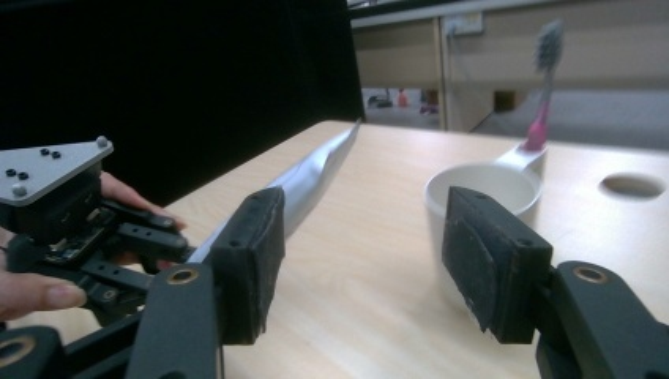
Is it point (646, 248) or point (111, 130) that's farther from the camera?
point (111, 130)
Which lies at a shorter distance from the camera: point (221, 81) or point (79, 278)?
point (79, 278)
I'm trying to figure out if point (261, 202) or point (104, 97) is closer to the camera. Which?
point (261, 202)
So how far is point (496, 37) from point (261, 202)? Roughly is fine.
171 centimetres
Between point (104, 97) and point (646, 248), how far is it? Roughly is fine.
135 centimetres
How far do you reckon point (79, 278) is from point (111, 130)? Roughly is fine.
114 centimetres
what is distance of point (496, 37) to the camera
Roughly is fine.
149 centimetres
